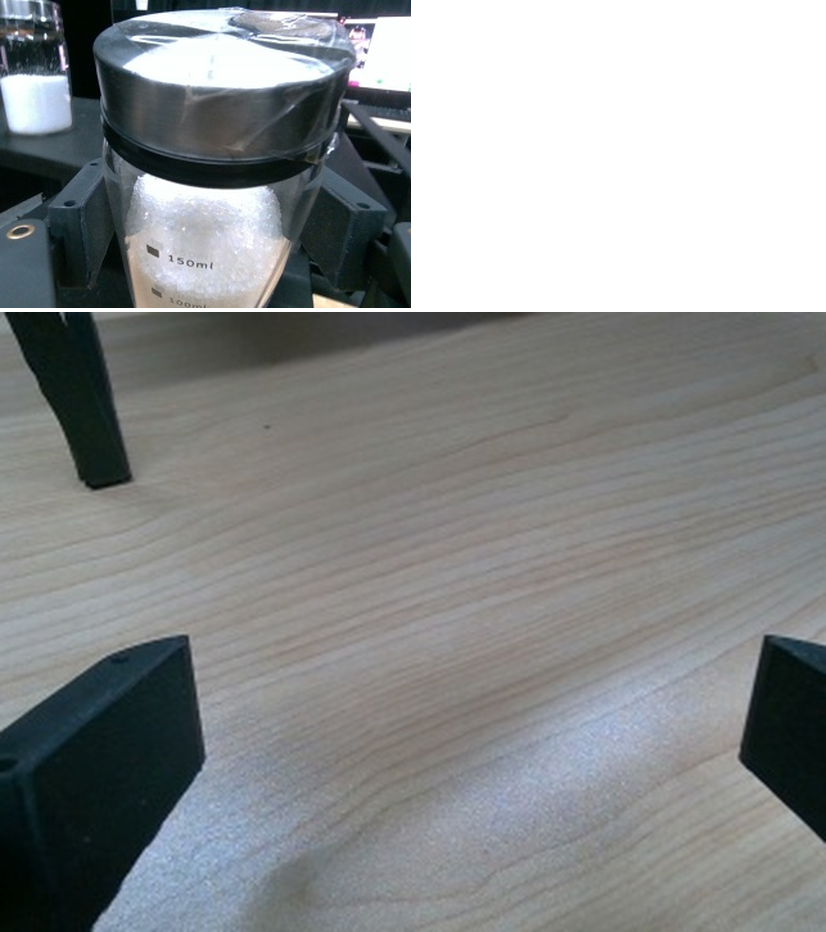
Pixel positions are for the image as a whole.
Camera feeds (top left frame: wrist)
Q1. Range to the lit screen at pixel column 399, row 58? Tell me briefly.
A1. About 157.6 cm from the camera.

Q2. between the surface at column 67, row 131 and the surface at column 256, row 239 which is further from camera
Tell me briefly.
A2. Probably the surface at column 67, row 131.

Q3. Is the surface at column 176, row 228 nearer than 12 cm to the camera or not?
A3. Yes.

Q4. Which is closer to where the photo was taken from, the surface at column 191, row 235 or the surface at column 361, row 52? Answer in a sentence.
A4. The surface at column 191, row 235 is nearer.

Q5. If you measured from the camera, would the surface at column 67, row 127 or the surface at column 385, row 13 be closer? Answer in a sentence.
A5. I'd say the surface at column 67, row 127.

